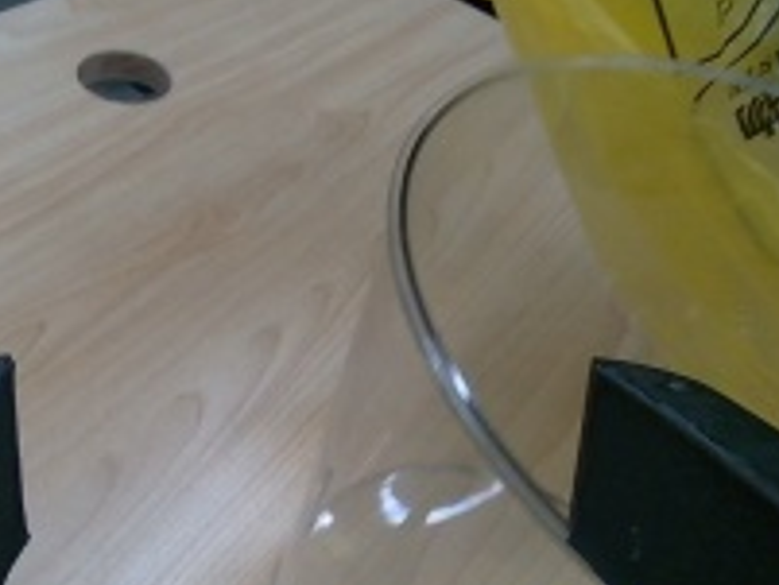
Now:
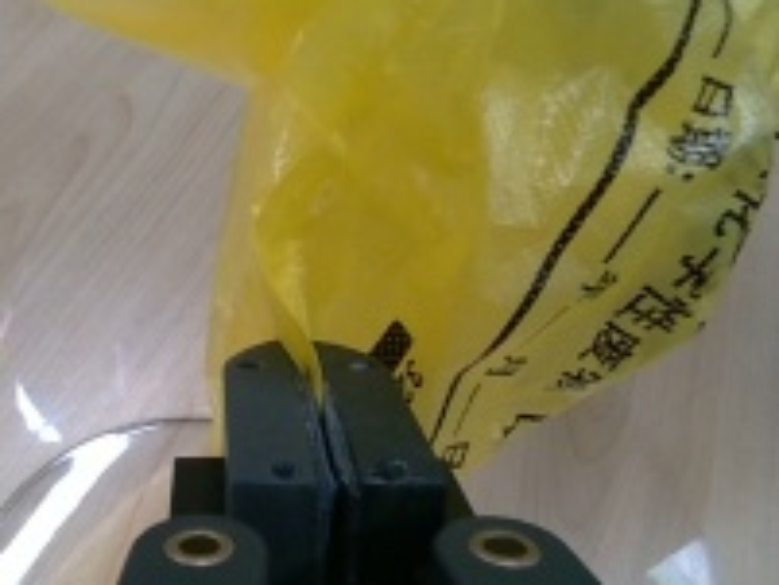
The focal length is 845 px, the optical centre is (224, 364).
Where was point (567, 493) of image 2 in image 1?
out of view
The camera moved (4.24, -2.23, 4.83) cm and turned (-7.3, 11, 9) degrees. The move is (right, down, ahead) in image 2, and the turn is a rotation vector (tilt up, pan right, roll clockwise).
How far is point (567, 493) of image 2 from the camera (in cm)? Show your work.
Same point in image 1: out of view, so can't triangulate
Depth ≈ 28.8 cm
